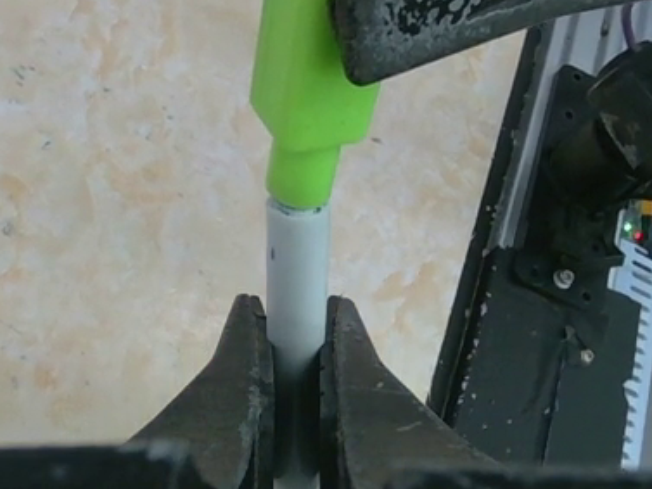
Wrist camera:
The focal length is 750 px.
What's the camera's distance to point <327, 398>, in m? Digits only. 0.104
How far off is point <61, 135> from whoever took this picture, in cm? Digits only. 44.5
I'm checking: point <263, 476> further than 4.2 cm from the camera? yes
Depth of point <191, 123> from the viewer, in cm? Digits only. 47.6
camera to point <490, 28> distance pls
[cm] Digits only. 8.3
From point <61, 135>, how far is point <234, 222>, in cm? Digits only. 11.7
